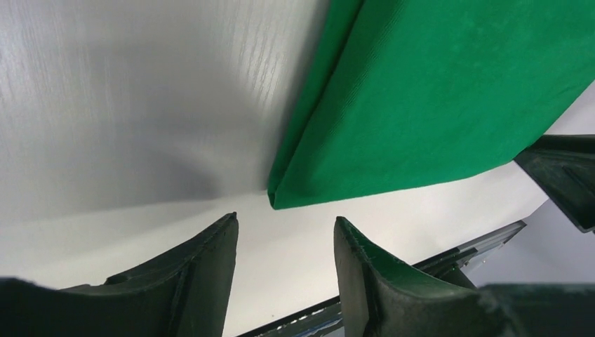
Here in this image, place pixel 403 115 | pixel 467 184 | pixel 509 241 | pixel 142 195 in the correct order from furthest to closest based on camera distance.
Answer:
1. pixel 509 241
2. pixel 467 184
3. pixel 403 115
4. pixel 142 195

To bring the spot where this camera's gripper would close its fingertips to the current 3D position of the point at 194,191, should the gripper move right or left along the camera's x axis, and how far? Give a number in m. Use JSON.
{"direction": "left", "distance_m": 0.044}

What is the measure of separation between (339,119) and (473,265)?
80.4cm

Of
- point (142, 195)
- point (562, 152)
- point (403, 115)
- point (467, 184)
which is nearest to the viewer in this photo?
point (142, 195)

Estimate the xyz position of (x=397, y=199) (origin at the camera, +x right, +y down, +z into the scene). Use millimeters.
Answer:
(82, 24, 258)

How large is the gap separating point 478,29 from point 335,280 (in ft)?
0.88

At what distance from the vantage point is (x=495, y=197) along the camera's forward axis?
418mm

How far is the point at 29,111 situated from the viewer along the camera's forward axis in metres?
0.09

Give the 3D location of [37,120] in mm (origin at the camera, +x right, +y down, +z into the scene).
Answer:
(-83, -16, 93)

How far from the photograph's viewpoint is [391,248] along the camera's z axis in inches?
13.53

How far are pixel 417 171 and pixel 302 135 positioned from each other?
10.8cm

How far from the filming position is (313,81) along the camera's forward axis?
0.13 m

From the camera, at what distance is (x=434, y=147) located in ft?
0.66

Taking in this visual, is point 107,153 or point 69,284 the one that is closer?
point 107,153

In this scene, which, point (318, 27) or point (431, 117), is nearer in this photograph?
point (318, 27)

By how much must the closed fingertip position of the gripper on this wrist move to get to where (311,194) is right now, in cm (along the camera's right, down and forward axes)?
(1.3, -1.1, 2.3)

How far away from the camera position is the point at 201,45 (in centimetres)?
10.1

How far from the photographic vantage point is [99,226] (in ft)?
0.43

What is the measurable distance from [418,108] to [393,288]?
0.12 m

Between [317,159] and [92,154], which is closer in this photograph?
[92,154]

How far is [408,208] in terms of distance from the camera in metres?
0.29

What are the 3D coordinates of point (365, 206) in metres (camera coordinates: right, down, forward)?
(0.049, 0.027, 0.237)

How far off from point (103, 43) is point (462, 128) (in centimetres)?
20.1

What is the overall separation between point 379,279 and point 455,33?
0.396 feet

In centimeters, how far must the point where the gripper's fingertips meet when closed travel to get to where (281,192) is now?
1.7

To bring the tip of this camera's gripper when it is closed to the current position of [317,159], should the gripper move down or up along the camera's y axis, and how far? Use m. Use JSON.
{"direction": "up", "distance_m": 0.030}

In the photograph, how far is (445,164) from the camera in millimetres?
227
